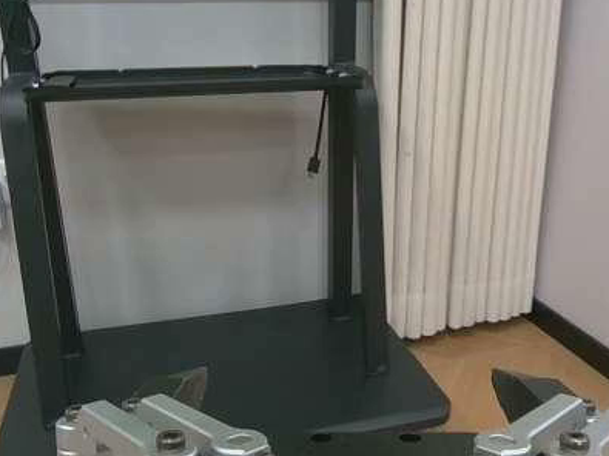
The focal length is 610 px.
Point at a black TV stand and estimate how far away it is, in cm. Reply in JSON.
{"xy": [316, 364], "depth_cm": 108.7}
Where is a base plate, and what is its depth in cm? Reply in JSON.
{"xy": [285, 364], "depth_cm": 108.7}
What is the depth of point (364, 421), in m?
0.936
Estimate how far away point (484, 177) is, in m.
1.216
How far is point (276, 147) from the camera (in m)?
1.216
